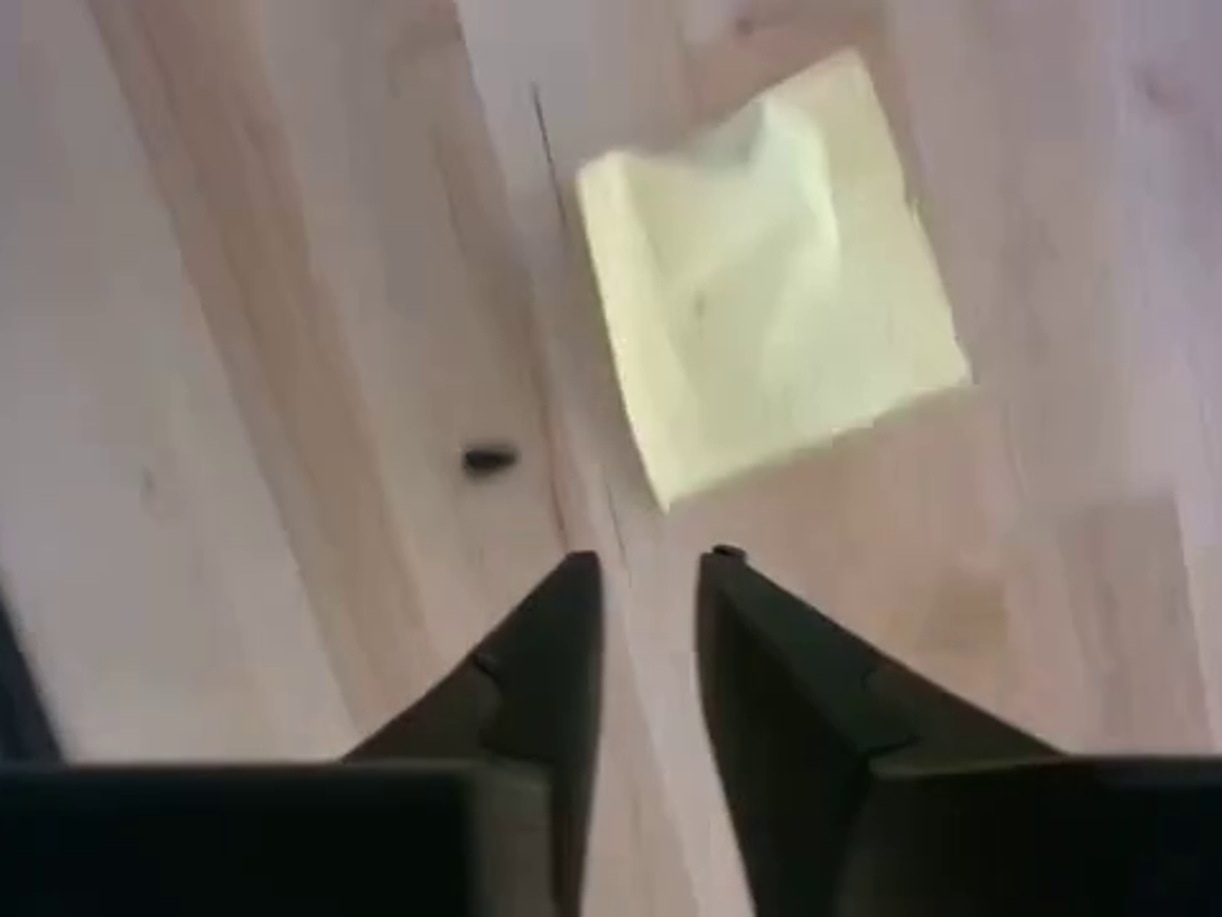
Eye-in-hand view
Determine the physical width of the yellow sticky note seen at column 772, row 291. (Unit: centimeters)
7.2 centimeters
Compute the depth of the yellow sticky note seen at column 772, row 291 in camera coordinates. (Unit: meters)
0.184 meters
